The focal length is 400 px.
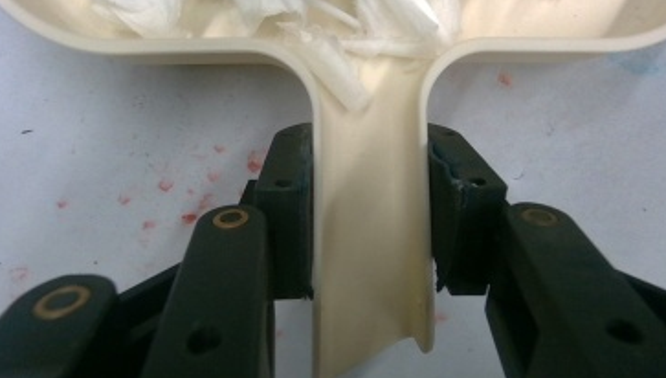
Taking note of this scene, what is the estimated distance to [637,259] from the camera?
0.12 m

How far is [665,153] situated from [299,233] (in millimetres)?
123

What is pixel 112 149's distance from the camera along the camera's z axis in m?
0.11

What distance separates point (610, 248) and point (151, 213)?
14.2cm

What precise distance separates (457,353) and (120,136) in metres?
0.12

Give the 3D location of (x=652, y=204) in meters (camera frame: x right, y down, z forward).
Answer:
(0.101, 0.005, 0.122)

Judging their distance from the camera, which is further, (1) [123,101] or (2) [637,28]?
(1) [123,101]

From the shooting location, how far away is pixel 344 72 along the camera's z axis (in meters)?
0.09

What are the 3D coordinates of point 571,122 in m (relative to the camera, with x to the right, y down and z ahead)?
(0.072, -0.020, 0.118)

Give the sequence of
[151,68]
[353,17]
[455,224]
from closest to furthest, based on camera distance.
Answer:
[455,224]
[353,17]
[151,68]

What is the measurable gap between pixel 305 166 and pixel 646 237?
118 mm

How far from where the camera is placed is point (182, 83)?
0.369ft

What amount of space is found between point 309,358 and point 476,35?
0.345 ft

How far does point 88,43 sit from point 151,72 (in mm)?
32

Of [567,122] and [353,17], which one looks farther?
[567,122]

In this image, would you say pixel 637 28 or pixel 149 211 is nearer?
pixel 637 28

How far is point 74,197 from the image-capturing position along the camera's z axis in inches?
4.55

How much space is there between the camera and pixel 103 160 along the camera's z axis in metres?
0.12

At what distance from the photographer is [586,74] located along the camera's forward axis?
0.12 m

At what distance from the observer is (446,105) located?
116 millimetres

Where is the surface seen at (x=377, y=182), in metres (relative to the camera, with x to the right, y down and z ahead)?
(0.011, -0.002, 0.095)

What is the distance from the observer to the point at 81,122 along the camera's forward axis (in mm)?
113

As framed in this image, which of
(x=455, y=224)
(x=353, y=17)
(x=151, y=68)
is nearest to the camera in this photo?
(x=455, y=224)
